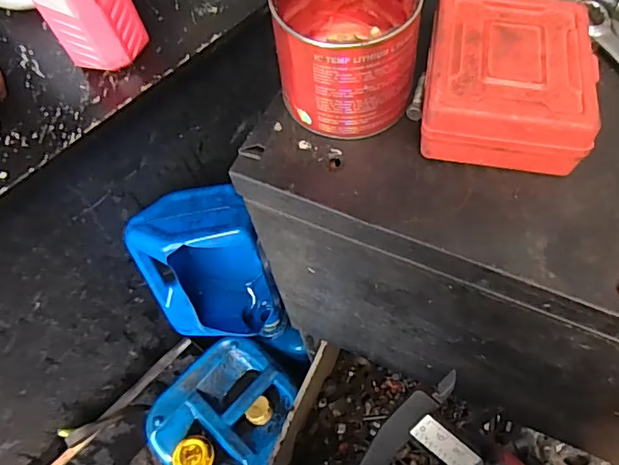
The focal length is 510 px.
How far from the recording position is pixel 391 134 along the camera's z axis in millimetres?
381

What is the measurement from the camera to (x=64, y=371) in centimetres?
101.2

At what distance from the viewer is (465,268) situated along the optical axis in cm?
33.7

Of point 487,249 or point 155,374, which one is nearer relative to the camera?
point 487,249

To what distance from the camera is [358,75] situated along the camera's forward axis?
325mm

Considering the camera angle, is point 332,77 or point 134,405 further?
point 134,405

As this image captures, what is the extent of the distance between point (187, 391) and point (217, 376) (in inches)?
2.43

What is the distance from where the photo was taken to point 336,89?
0.337 m

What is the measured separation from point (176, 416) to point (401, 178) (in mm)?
838

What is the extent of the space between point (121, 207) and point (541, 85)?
0.705m

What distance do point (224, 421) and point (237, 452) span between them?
0.062 m

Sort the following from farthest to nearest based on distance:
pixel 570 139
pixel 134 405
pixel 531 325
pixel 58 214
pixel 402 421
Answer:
pixel 134 405
pixel 58 214
pixel 531 325
pixel 570 139
pixel 402 421

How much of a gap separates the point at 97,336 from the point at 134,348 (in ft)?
0.471

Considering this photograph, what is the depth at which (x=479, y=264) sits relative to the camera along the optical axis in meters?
0.325

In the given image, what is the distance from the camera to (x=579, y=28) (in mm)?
348

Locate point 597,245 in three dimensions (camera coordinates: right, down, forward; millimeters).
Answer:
(193, 8, 324)

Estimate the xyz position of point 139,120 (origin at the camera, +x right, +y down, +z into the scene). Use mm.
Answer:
(-243, -162, 758)

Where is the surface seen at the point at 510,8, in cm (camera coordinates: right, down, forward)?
(14.8, -16.6, 36.1)

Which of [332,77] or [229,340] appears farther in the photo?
[229,340]

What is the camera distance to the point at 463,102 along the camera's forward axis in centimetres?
31.9

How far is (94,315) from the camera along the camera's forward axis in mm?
967

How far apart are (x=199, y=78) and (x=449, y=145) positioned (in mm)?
559

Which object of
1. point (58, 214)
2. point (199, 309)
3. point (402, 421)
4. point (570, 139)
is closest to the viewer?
point (402, 421)
